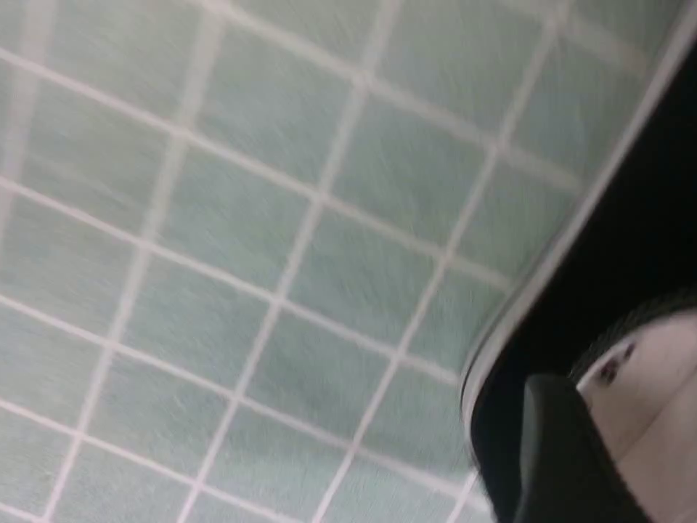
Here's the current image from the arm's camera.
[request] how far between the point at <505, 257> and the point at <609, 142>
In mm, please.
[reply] About 47 millimetres apart.
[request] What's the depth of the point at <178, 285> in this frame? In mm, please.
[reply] It's 220 millimetres away.
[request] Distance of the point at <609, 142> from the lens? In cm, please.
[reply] Looks like 19.7 centimetres.
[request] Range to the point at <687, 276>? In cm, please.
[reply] Its depth is about 17.7 centimetres.
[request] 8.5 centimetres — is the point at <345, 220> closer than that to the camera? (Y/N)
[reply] N
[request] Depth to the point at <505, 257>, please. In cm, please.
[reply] 21.0 centimetres from the camera.
